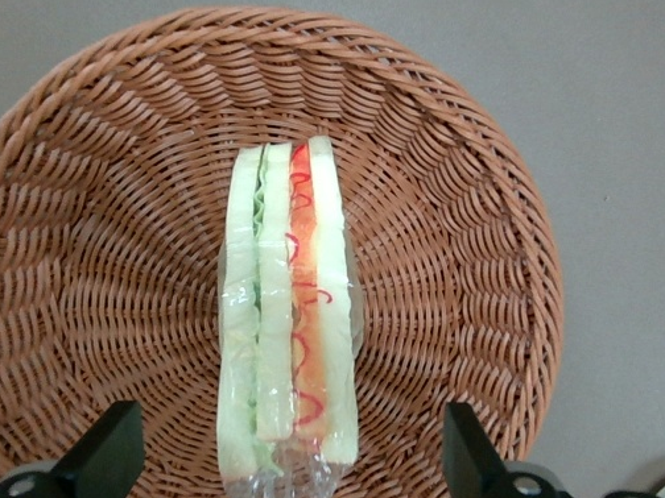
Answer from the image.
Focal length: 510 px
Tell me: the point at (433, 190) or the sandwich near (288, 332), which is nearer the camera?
The sandwich near (288, 332)

